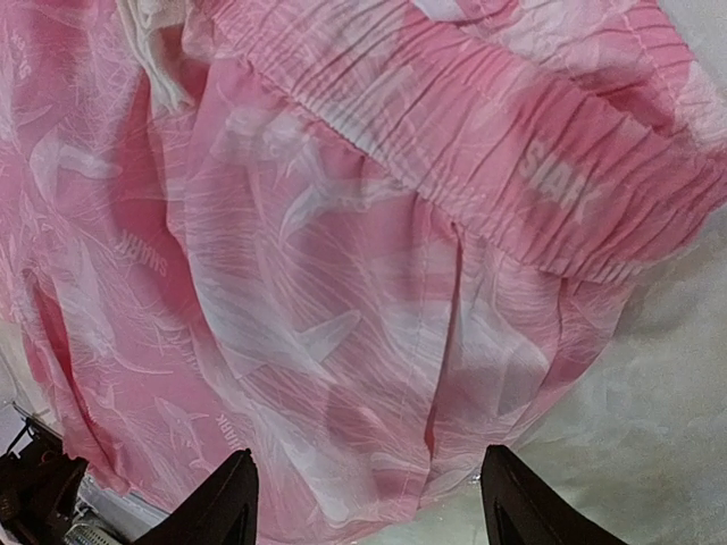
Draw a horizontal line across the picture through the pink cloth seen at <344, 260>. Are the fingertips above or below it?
below
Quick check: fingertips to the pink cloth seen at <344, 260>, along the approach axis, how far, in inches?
approximately 1.4 in
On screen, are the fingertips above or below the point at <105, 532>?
above
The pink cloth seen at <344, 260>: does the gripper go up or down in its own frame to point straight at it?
up
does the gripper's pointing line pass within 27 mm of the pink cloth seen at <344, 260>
nope
